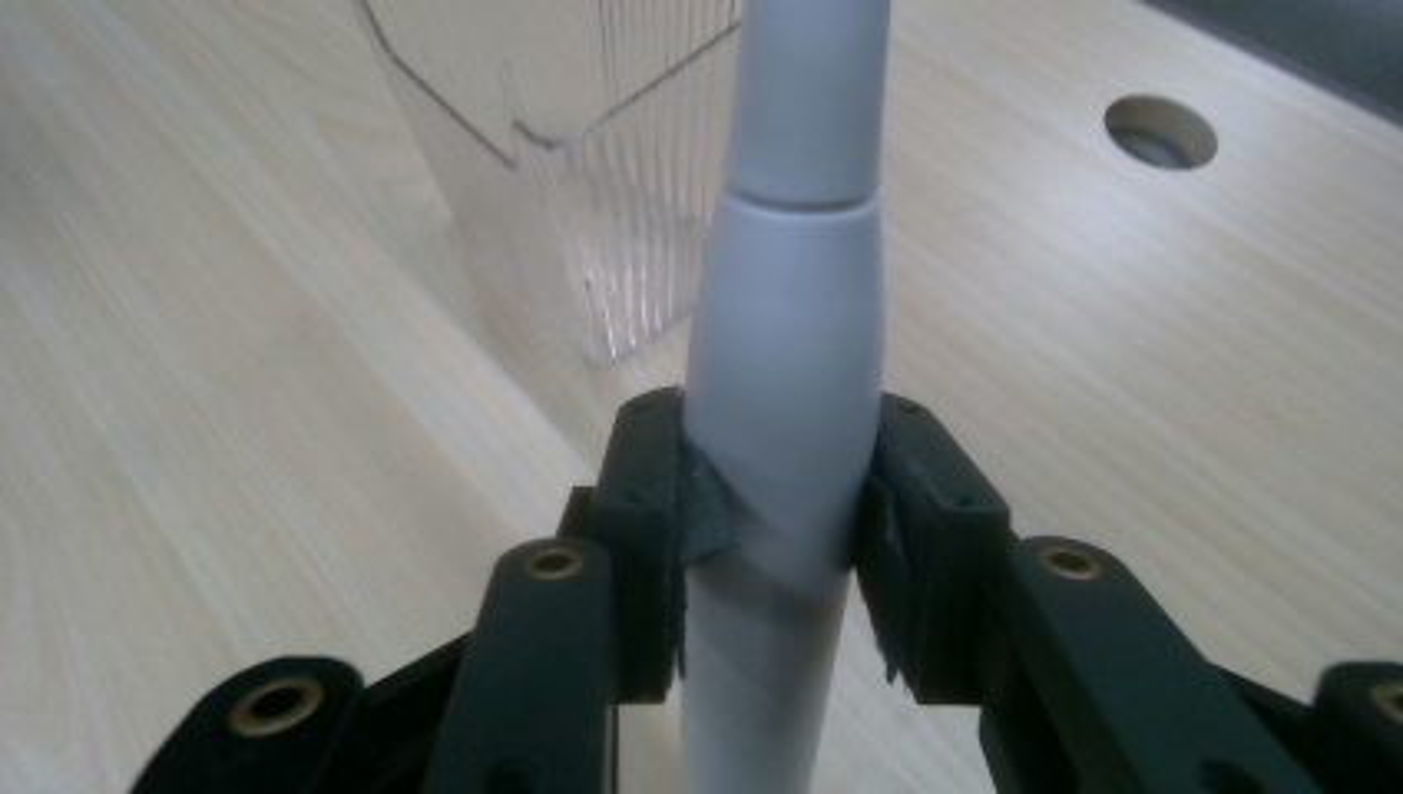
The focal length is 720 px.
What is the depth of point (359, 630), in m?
0.21
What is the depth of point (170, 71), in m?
0.33
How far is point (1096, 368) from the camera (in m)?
0.26
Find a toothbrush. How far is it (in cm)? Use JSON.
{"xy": [785, 325], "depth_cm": 7.8}
